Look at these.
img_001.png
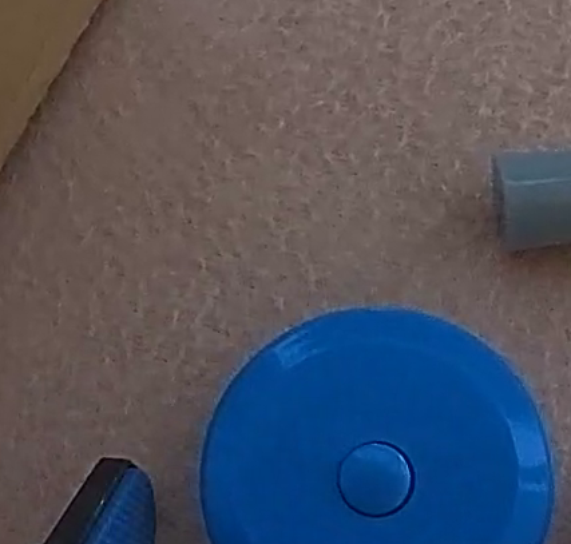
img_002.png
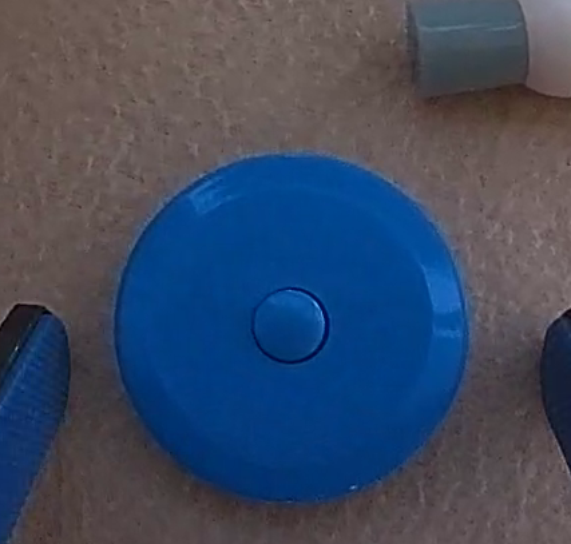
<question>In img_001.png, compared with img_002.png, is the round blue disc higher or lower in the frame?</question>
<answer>lower</answer>
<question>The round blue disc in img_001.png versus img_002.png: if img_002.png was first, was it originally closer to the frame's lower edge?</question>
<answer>no</answer>
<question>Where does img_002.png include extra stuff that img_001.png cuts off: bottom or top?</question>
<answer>bottom</answer>
